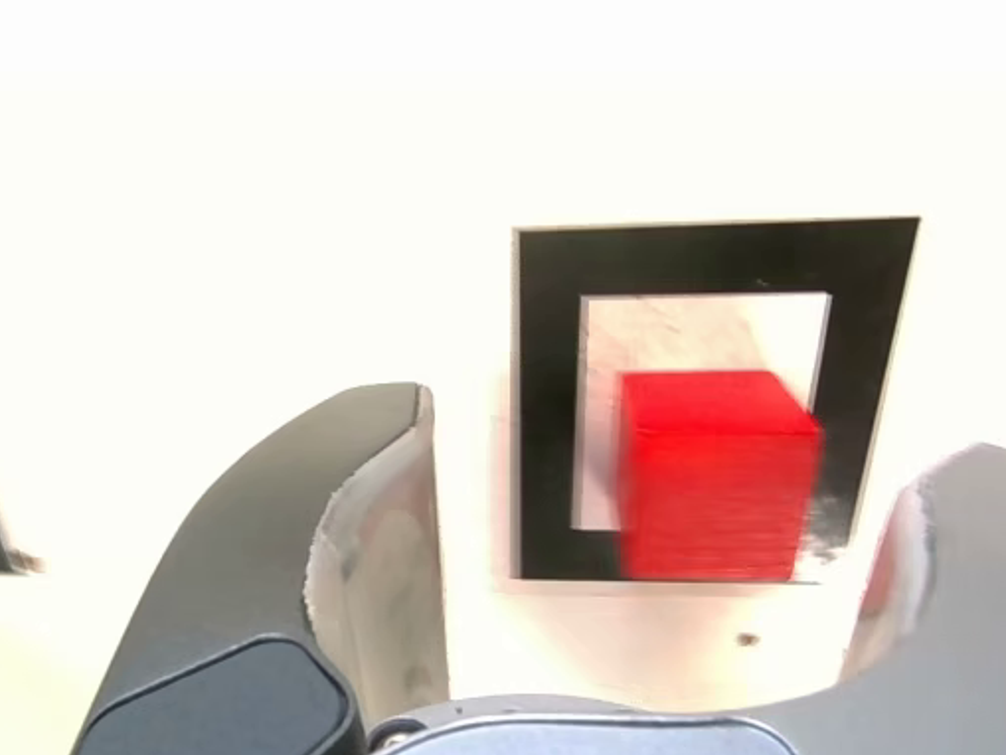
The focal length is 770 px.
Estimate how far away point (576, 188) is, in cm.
18.8
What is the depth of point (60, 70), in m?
0.189
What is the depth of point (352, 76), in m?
0.183
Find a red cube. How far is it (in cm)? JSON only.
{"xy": [718, 447], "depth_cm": 17.2}
